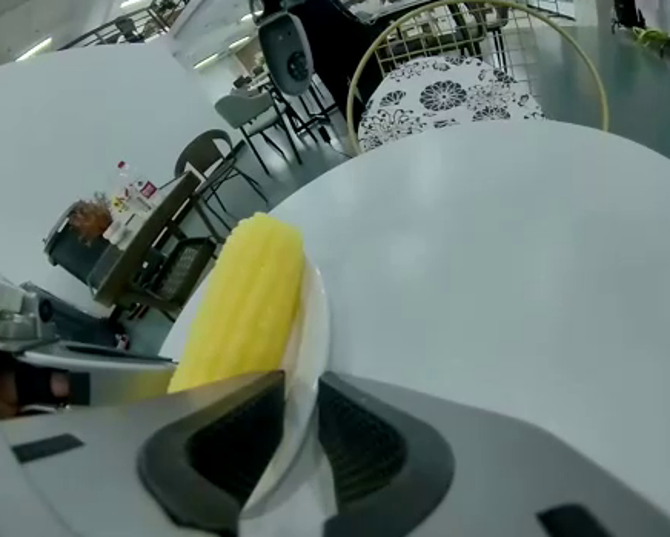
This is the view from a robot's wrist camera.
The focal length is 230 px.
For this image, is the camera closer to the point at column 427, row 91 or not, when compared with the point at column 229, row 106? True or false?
true
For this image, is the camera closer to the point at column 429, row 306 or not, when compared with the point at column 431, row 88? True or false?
true
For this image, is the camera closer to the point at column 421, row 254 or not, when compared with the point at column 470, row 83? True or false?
true
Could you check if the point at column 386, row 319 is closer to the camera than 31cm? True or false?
true
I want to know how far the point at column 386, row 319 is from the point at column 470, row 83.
approximately 60.6cm
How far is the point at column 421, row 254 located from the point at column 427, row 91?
approximately 54.5cm
